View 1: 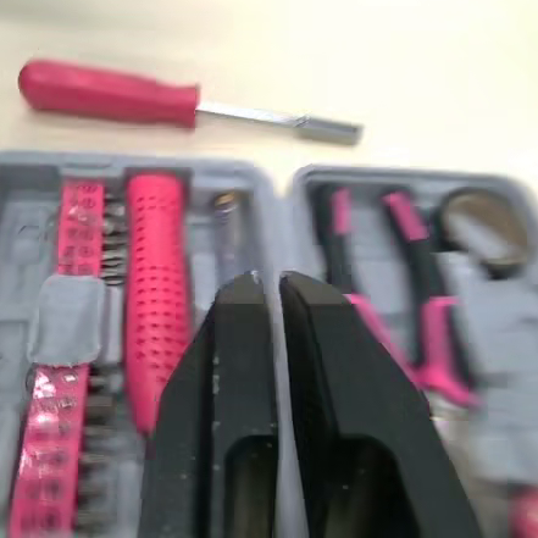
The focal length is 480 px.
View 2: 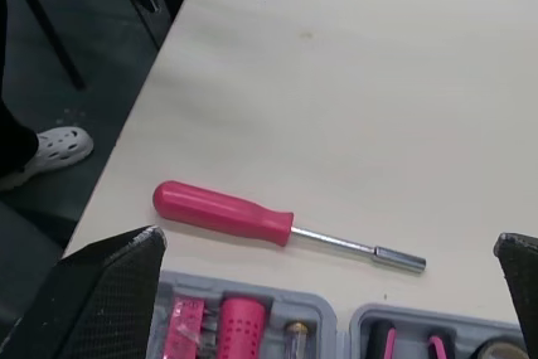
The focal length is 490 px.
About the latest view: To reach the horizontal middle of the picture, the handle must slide right.
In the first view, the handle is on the left.
